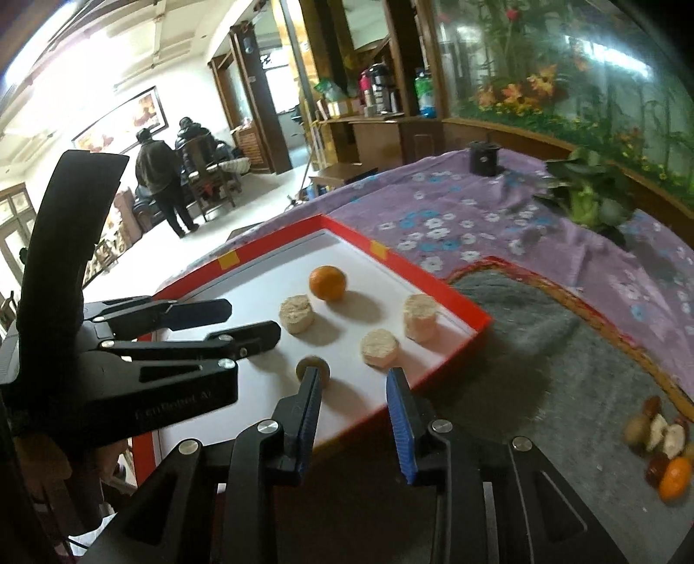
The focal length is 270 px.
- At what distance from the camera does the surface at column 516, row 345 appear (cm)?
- About 17 centimeters.
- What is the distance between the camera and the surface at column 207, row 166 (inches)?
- Close to 94 inches.
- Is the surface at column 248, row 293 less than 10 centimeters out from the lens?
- No
